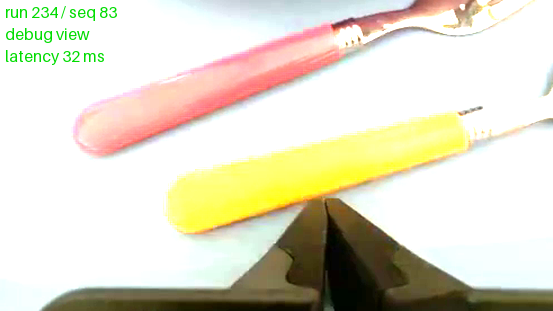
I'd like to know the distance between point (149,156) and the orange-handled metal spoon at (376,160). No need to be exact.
About 3 inches apart.

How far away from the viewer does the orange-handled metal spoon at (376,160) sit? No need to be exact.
About 4 inches.

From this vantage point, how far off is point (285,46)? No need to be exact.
Approximately 5 inches.

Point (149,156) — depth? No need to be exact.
About 5 inches from the camera.

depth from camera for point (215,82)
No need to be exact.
5 inches from the camera.

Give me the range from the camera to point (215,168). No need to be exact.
4 inches.

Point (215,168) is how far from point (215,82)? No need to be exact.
Estimated: 1 inch.

